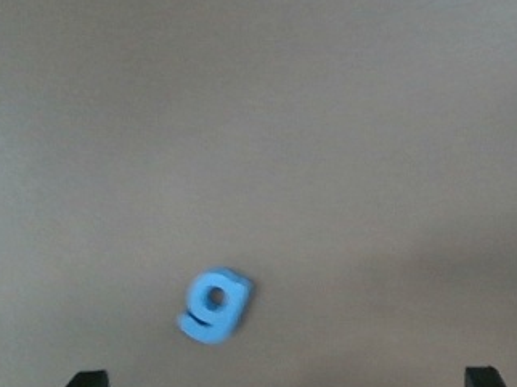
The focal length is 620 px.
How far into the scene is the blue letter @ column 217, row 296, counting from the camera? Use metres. Roughly 0.279 m
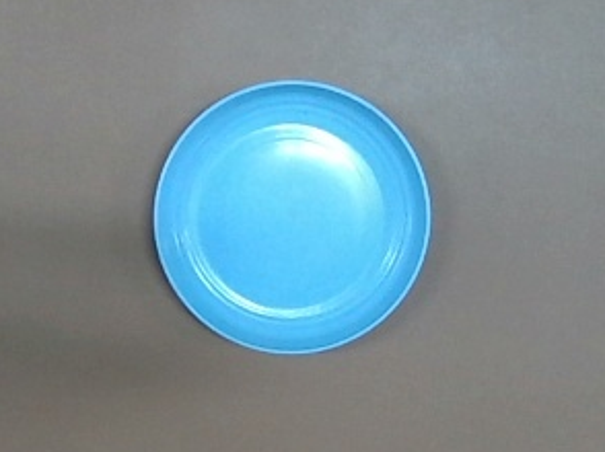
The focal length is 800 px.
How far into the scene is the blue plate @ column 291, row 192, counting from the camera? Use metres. Roughly 0.584 m
